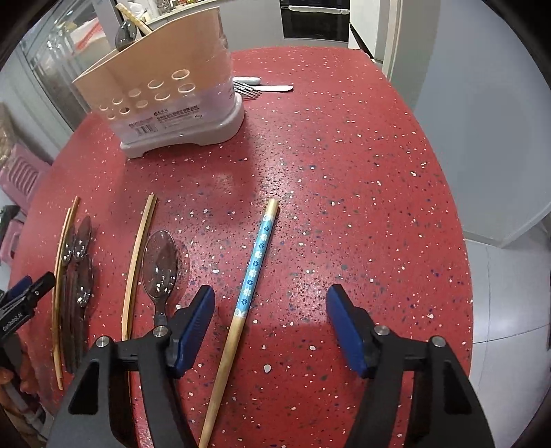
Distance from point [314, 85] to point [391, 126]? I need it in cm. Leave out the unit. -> 12.1
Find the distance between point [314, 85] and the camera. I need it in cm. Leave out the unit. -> 22.9
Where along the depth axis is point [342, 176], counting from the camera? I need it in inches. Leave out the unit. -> 6.2
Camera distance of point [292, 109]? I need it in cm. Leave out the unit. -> 20.6
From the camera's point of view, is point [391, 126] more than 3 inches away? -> yes
